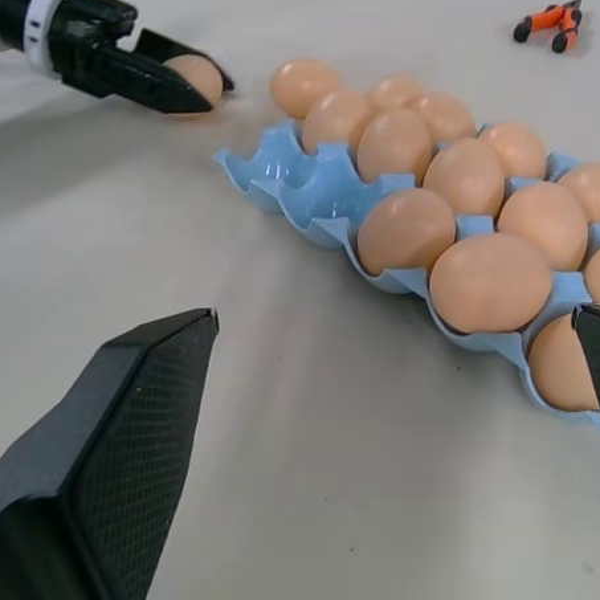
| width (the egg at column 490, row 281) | 47 mm. |
